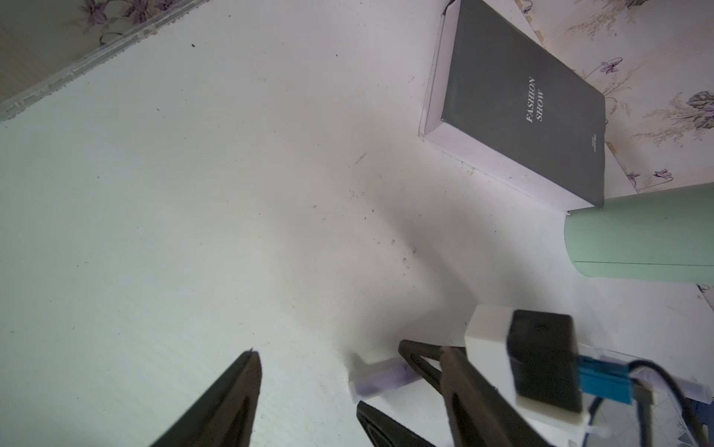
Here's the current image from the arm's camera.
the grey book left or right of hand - Right
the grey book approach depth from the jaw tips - 0.25m
